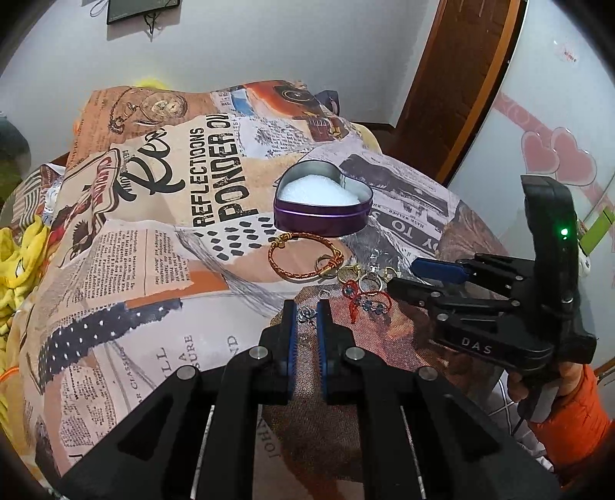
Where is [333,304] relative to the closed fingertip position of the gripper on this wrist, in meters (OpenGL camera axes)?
(0.020, -0.009, -0.053)

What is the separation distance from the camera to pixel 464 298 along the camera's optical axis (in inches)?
5.21

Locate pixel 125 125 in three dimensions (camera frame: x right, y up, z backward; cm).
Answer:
(-41.4, 27.7, -35.8)

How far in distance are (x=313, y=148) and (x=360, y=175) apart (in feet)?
0.299

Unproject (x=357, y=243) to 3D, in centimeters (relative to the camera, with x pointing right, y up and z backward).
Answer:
(4.8, 0.4, -22.9)

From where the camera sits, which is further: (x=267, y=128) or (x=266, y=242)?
(x=267, y=128)

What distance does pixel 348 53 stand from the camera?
1251mm

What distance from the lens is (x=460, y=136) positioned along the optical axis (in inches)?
36.78

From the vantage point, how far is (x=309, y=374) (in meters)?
0.131

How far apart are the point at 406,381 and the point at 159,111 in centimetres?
65.3

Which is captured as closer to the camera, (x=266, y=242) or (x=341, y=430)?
(x=341, y=430)

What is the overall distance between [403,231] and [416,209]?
0.056 metres

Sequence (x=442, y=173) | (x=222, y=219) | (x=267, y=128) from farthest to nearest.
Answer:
(x=442, y=173) → (x=267, y=128) → (x=222, y=219)

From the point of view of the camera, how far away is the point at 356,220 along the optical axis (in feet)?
0.733

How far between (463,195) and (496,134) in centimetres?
40.1

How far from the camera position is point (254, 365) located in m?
0.071

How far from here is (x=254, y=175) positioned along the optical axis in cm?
28.4

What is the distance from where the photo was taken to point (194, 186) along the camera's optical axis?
25.5 cm

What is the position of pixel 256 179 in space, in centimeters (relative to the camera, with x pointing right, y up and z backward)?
(-6.5, 8.5, -28.2)

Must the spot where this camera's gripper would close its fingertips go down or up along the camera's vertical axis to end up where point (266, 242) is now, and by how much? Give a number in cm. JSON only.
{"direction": "up", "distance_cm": 4.0}

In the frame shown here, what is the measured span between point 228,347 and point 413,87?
232.9 centimetres

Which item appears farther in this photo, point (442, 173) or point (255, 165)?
point (442, 173)

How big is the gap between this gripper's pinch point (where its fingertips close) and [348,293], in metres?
0.069

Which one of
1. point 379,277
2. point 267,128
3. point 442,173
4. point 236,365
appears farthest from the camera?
point 442,173

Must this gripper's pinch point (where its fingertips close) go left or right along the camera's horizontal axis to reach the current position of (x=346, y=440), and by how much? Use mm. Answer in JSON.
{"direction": "right", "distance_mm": 22}

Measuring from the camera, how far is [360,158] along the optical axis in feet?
1.138

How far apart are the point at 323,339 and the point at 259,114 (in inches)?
24.38
